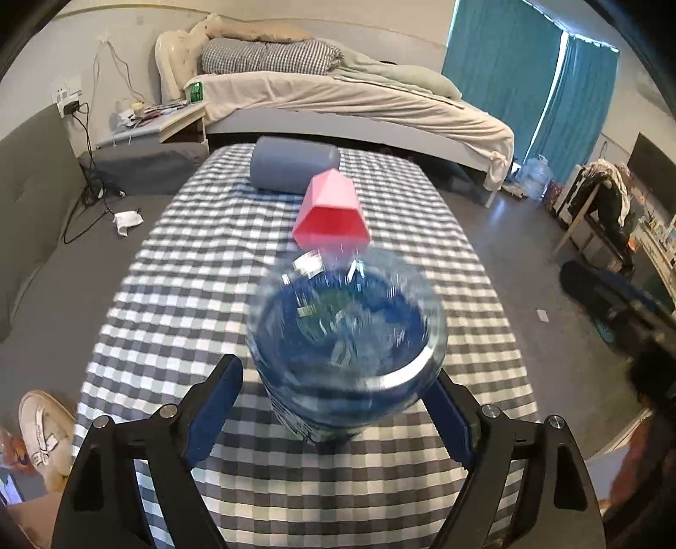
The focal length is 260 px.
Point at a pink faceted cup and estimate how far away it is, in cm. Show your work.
Location: (332, 211)
Endpoints: (293, 227), (359, 205)
Apparent span = √((359 − 293)² + (227 − 205)²) = 70 px
Actual span ≈ 6.0 cm
Distance from the camera = focal length × actual span / apparent span = 260 × 6.0 / 70 = 22.3 cm
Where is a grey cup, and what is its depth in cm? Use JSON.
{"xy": [294, 169], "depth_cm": 27.9}
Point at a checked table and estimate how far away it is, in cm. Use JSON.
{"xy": [203, 270], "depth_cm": 22.3}
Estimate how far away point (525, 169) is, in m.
1.942
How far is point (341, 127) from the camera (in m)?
1.192
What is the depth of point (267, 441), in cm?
14.2
